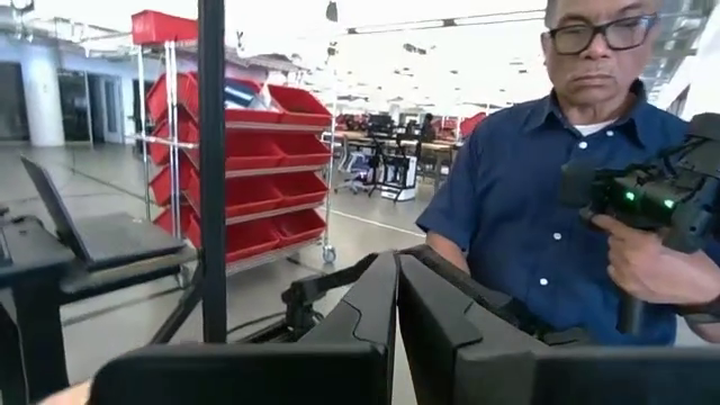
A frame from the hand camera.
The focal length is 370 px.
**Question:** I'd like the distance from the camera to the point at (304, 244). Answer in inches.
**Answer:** 126.7 inches

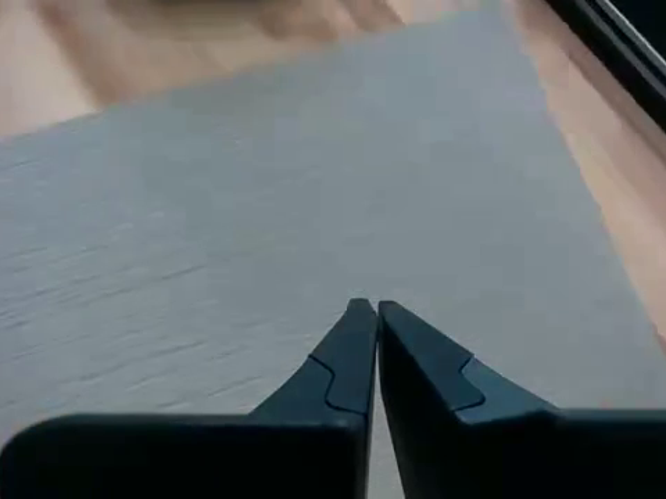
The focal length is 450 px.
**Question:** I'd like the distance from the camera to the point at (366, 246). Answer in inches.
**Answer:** 12.5 inches

